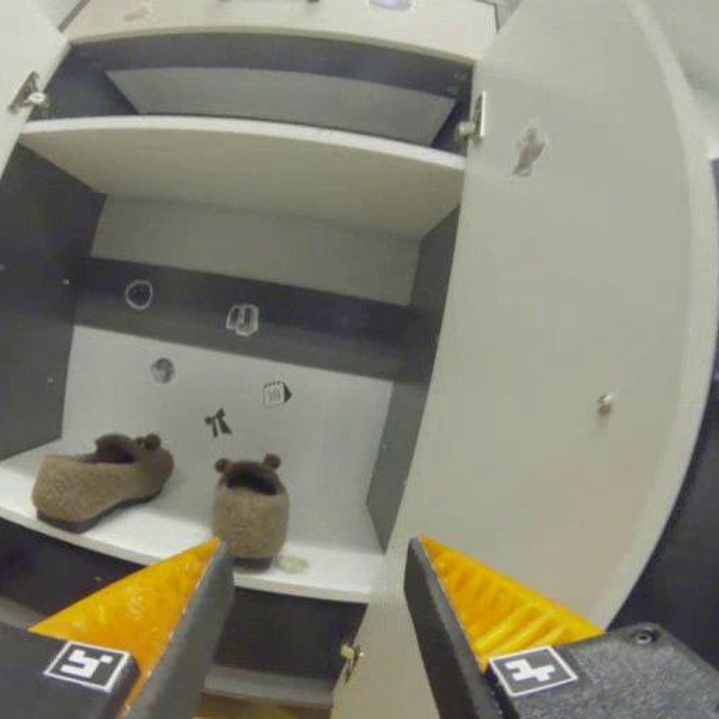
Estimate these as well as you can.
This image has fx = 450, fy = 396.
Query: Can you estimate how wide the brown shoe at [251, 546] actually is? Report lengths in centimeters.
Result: 7.0
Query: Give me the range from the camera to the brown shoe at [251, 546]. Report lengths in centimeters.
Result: 38.8
